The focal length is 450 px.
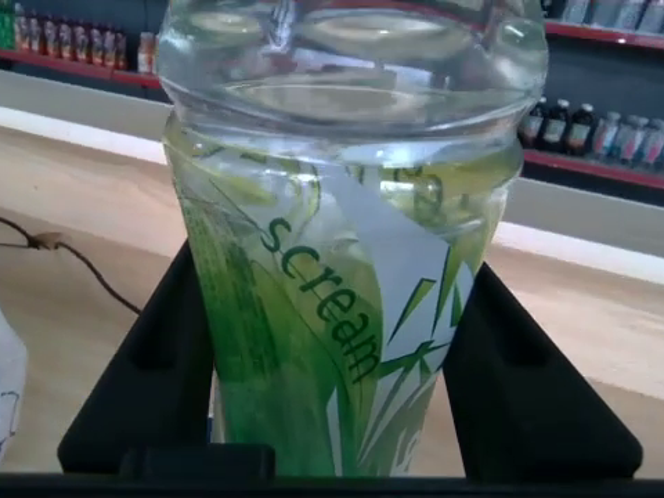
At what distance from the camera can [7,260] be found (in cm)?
45.0

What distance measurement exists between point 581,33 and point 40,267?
5.424 ft

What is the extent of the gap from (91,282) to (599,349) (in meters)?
0.482

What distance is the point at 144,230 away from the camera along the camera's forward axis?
0.494 metres

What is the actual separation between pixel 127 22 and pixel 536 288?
2.018 meters

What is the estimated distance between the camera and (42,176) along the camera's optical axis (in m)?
0.494

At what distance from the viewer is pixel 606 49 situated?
5.233 ft

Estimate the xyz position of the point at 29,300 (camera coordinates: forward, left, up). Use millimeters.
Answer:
(401, 288, -50)

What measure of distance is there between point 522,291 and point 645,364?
11.8 centimetres

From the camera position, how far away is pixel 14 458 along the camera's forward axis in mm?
278

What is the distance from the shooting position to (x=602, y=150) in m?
1.596

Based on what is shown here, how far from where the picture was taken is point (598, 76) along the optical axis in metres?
1.639

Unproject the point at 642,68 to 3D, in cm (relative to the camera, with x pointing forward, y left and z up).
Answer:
(160.1, -103.2, 60.5)

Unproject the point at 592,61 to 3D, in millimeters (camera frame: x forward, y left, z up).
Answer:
(1620, -886, 642)

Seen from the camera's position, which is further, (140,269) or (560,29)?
(560,29)

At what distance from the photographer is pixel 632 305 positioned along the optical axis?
0.387 m

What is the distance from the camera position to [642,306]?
386 mm

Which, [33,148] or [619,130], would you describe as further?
[619,130]

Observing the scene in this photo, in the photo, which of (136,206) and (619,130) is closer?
(136,206)

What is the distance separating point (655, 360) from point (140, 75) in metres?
1.861

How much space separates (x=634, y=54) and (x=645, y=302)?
5.173ft
